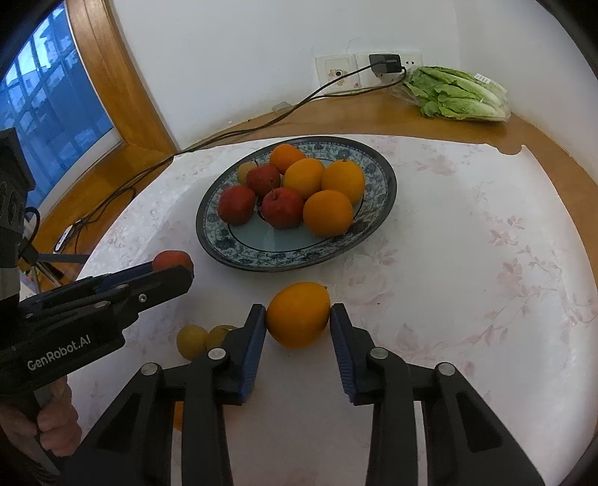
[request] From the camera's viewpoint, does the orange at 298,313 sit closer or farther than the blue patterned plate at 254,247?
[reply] Closer
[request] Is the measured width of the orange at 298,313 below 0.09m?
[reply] Yes
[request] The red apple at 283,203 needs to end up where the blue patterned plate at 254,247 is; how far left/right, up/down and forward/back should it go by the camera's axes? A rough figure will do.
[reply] 0.02m to the left, 0.03m down, 0.01m forward
